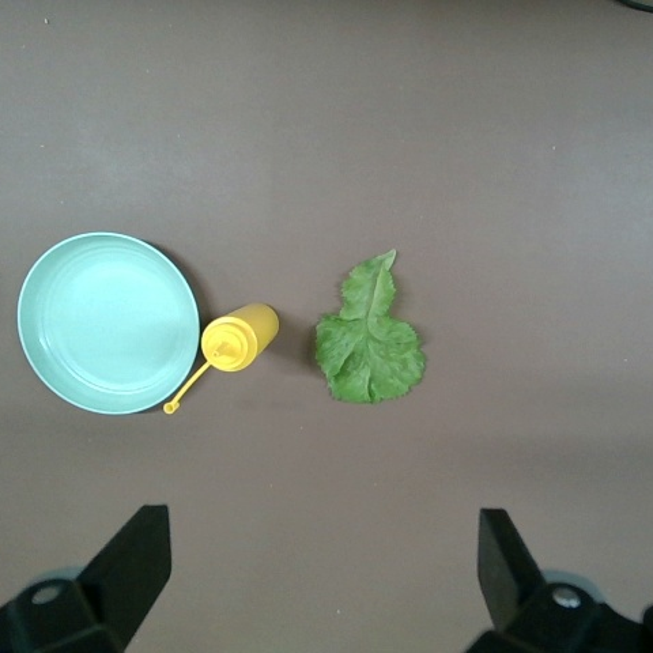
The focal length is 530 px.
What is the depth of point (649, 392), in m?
0.588
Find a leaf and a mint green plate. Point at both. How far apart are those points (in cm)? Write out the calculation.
Leaf: pixel (370, 359), depth ≈ 57.7 cm
Mint green plate: pixel (108, 309), depth ≈ 58.1 cm
Offset across the image ≈ 29.6 cm
Depth offset = 58.1 − 57.7 = 0.4 cm
Total distance = √(offset across the image² + depth offset²) = √(29.6² + 0.4²) = 29.6 cm
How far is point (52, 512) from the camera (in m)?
0.627
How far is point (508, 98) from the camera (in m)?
0.545
